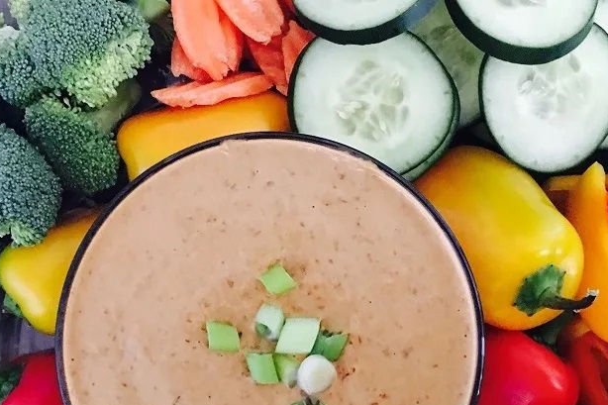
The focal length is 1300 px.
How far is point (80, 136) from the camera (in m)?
0.402
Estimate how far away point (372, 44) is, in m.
0.387
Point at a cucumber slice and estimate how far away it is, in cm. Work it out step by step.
Location: (374, 98)
Opposite edges: (293, 80), (452, 116)
Size in pixels = sqrt((452 - 293)**2 + (116 - 80)**2) = 163 px
True size ~ 4.9 cm
Depth = focal length * true size / size in pixels = 1300 * 4.9 / 163 = 39.1 cm
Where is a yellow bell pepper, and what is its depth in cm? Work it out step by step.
Location: (507, 238)
Opposite edges: (450, 151), (558, 313)
Size in pixels = sqrt((558 - 450)**2 + (313 - 151)**2) = 195 px
True size ~ 6.0 cm
Depth = focal length * true size / size in pixels = 1300 * 6.0 / 195 = 40.0 cm
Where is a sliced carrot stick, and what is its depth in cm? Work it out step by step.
Location: (214, 90)
Opposite edges: (156, 99), (270, 81)
Size in pixels = sqrt((270 - 156)**2 + (99 - 81)**2) = 115 px
True size ~ 3.6 cm
Depth = focal length * true size / size in pixels = 1300 * 3.6 / 115 = 40.7 cm
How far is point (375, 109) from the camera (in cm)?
39.4
